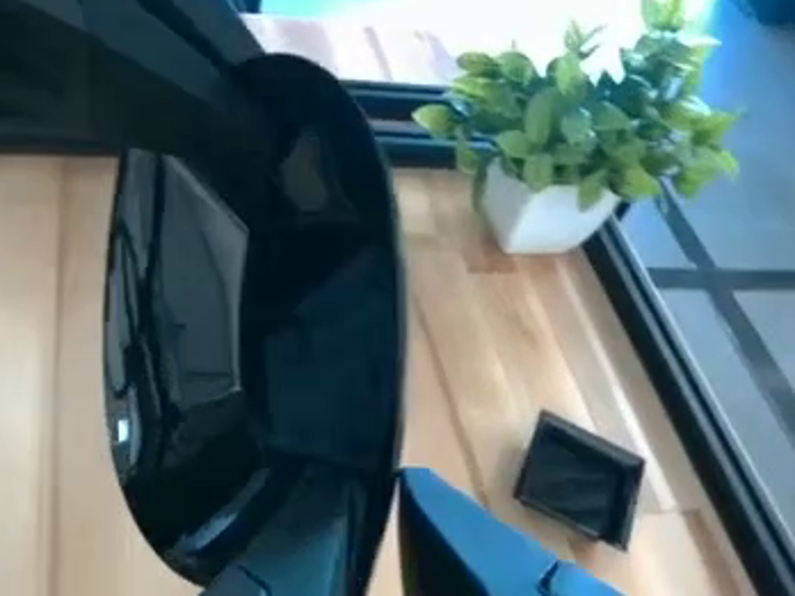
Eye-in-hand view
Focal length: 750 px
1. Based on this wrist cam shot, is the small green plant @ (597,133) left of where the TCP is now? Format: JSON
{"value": false}
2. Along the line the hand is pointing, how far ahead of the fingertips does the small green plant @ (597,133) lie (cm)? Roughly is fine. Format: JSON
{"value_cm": 33}
